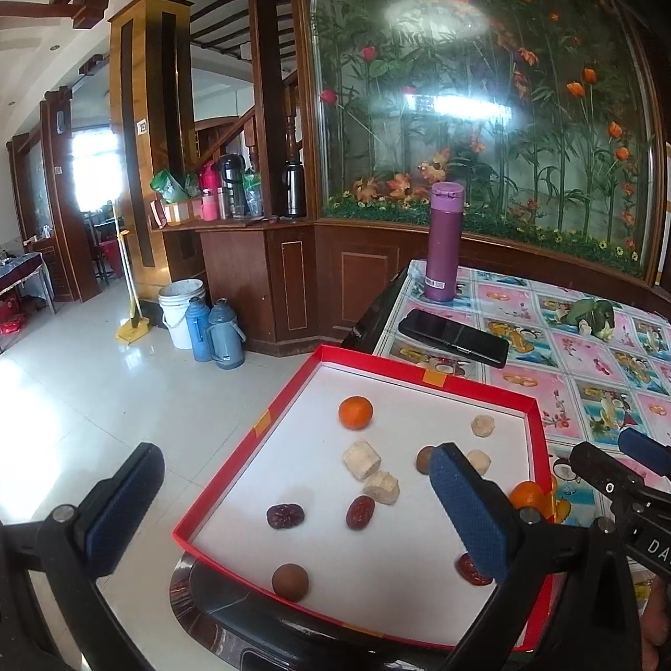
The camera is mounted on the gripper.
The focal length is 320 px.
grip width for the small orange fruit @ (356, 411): 0.031 m
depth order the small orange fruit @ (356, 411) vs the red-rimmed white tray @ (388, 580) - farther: the small orange fruit
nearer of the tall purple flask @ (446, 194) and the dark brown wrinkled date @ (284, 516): the dark brown wrinkled date
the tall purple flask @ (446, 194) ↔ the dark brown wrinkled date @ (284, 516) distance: 0.528 m
